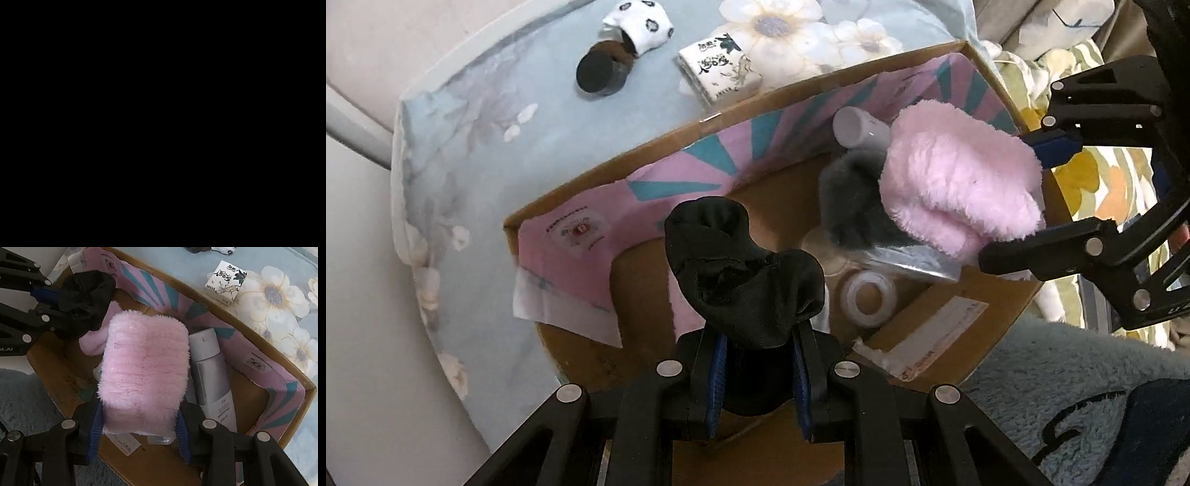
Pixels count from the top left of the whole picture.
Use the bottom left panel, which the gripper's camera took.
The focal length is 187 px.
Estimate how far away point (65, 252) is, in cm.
38.6
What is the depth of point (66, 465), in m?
0.051
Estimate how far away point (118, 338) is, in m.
0.115
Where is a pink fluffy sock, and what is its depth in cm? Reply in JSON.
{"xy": [144, 367], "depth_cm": 10.6}
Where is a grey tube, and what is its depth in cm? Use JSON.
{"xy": [213, 376], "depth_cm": 16.0}
